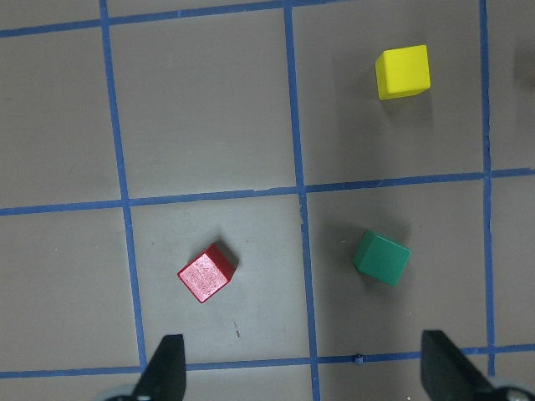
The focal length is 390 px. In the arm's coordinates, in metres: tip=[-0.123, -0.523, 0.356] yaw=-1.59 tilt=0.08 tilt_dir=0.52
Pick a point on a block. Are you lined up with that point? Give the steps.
Block: at (402, 68)
Spot straight below the gripper: (291, 231)
Offset right in the image ≈ 0.129 m
Offset up in the image ≈ 0.194 m
Image right, in the arm's axes = (cos(yaw), sin(yaw)) = (cos(-1.59), sin(-1.59)) = (-0.019, -1.000)
Image up, in the arm's axes = (-sin(yaw), cos(yaw)) = (1.000, -0.019)
Move = offset right × image right + offset up × image up = 0.129 × (-0.019, -1.000) + 0.194 × (1.000, -0.019) = (0.192, -0.133) m
Target = tip + move = (-0.123, -0.523) + (0.192, -0.133) = (0.069, -0.656) m
Distance to move = √(0.192² + (-0.133)²) = 0.234 m
Lined up (within 0.02 m)? 0.234 ≥ 0.02, so no
